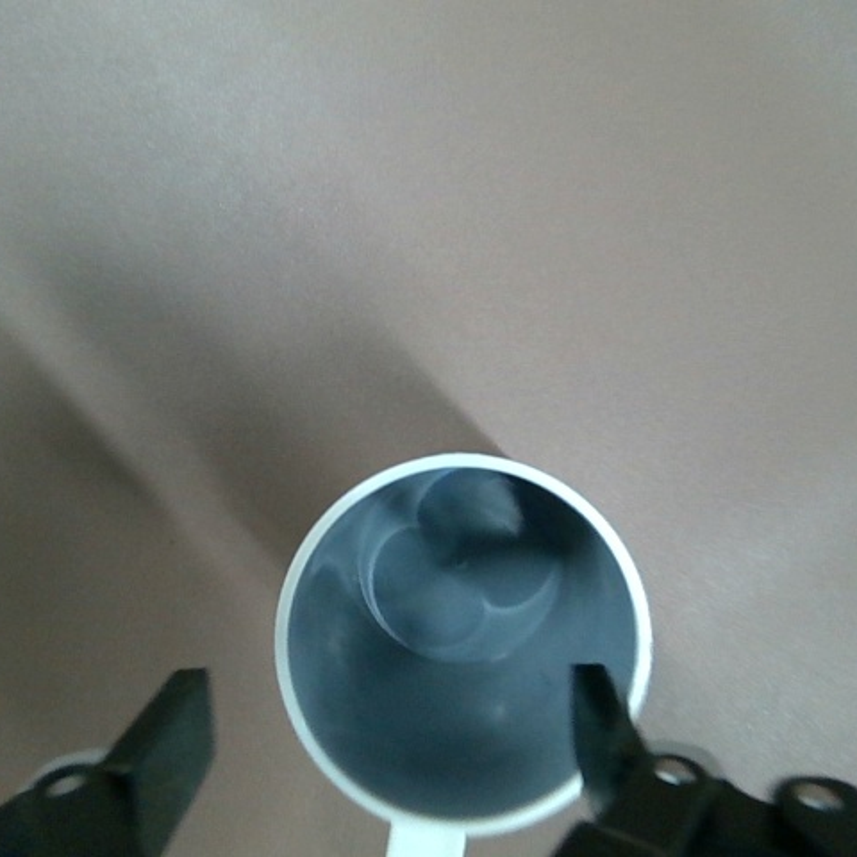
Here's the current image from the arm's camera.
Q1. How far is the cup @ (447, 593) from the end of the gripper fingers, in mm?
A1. ~75 mm

